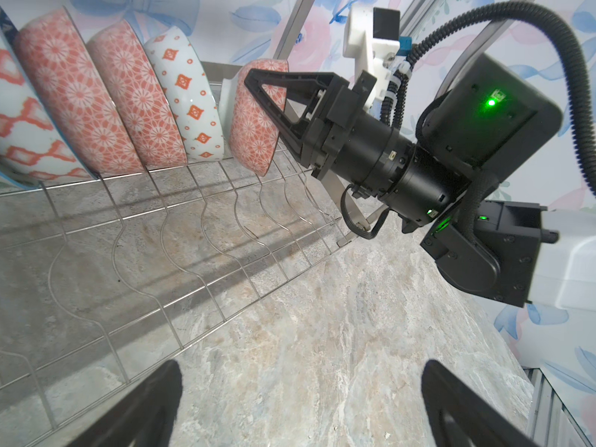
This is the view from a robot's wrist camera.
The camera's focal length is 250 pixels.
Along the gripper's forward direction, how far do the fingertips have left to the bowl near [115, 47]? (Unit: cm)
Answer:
16.0 centimetres.
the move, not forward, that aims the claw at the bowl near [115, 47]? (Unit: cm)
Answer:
Left: 13.6 centimetres, then up: 11.7 centimetres.
